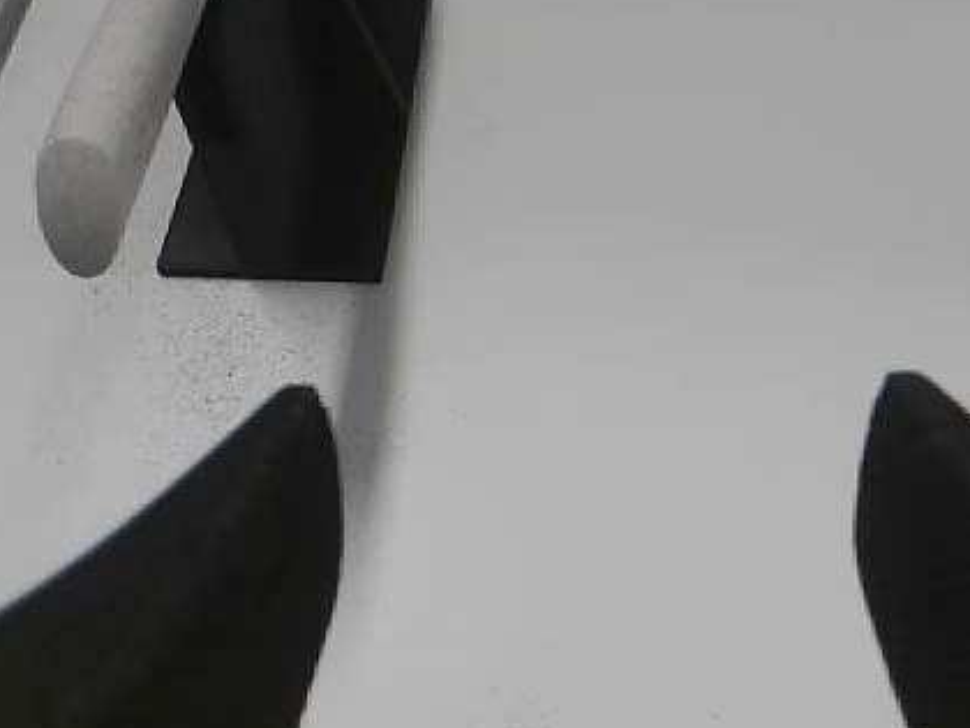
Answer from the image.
How much reach is still needed along the approach axis to get level with the handle @ <135, 72>?
(a) 0.09 m (b) 0.15 m
Answer: (b) 0.15 m
Which way should the end effector shift to line up with the handle @ <135, 72>, left or right?
(a) left (b) right
Answer: (a) left
